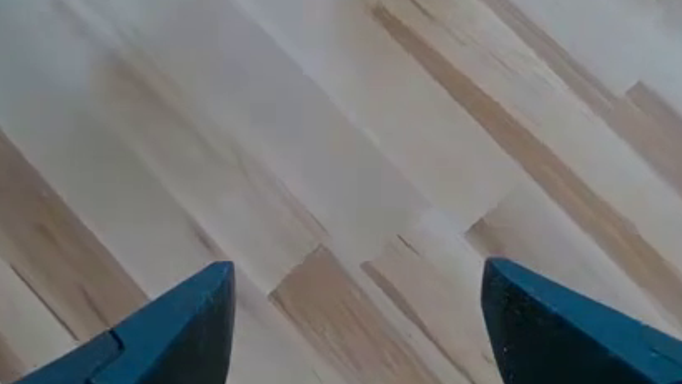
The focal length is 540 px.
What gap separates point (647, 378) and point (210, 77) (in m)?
0.25

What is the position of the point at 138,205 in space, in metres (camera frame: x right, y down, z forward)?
(-0.104, 0.007, 0.271)

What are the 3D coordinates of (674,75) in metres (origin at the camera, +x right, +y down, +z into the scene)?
(0.162, -0.057, 0.270)

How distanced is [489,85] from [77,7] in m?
0.22

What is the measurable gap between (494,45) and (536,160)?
2.38 inches

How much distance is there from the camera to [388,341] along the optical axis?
0.27 m

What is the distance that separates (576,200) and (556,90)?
2.15 inches

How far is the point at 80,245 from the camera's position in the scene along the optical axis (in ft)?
0.89

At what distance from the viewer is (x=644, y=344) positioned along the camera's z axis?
72mm

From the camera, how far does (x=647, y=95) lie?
0.27 m

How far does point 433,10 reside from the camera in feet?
0.89

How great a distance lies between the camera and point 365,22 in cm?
27.3

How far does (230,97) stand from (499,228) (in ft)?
0.49

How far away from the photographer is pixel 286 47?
0.27m

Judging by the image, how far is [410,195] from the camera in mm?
270

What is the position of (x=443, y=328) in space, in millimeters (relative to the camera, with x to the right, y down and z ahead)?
(49, 66, 267)

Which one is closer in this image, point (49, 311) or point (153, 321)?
point (153, 321)

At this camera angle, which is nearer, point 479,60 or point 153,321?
point 153,321

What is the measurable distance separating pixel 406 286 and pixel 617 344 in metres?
0.20

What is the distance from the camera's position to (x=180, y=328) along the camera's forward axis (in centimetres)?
7.4
